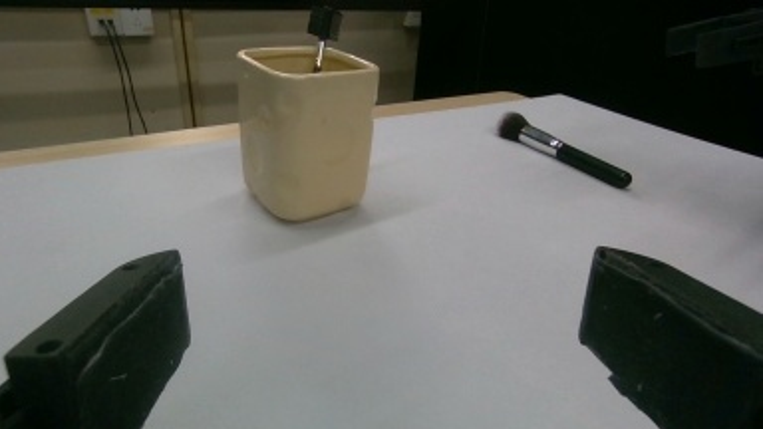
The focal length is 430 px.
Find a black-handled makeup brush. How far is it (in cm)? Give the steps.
Position in the image: (519, 132)
Opposite edges: (501, 121), (627, 184)
Span in pixels = sqrt((627 - 501)^2 + (184 - 121)^2) = 141 px
Real span: about 15.3 cm
Depth = focal length * real span / span in pixels = 430 * 15.3 / 141 = 46.7 cm
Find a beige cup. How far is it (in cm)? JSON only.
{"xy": [305, 108], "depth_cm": 26.9}
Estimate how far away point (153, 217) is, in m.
0.318
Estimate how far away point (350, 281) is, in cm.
27.3
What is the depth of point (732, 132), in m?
0.885
